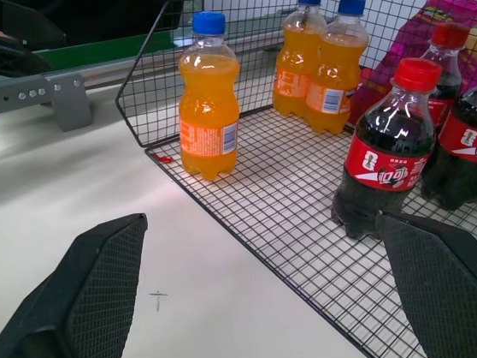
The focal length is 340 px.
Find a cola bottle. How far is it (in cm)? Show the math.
Pixel: (383, 155)
Endpoints: (363, 235), (418, 58)
Apparent size = sqrt((418 - 363)^2 + (235 - 58)^2) = 185 px
True size: about 15.2 cm
Depth = focal length * true size / apparent size = 340 * 15.2 / 185 = 27.9 cm
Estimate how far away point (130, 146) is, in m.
0.419
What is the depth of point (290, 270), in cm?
28.9
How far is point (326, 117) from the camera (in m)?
0.441
